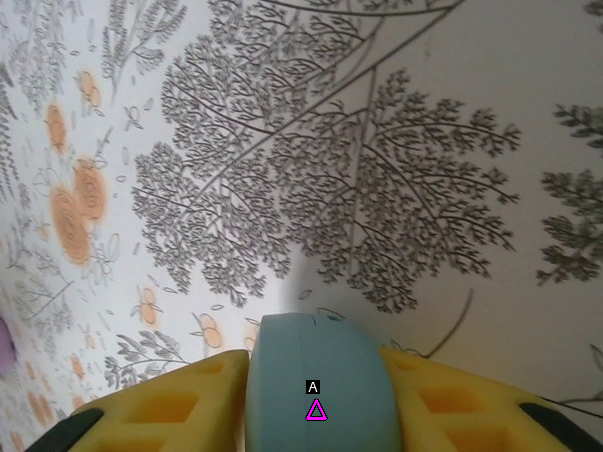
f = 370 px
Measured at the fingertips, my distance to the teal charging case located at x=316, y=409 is 2.7 centimeters.
